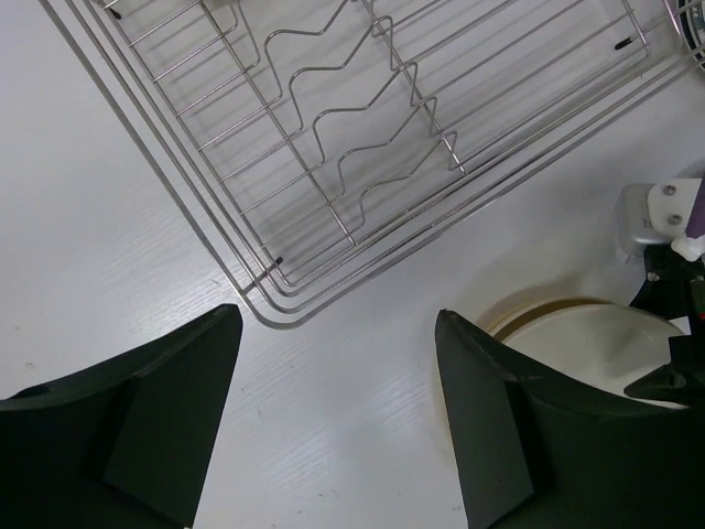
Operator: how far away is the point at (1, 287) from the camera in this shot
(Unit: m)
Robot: 0.350 m.
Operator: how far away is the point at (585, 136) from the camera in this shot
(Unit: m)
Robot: 0.389 m.
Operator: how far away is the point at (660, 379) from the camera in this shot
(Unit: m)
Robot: 0.287 m.
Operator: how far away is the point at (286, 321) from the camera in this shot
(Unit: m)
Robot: 0.378 m.
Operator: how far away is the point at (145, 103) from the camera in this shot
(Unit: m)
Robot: 0.348 m.
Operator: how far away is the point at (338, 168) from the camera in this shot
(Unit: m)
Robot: 0.368 m.
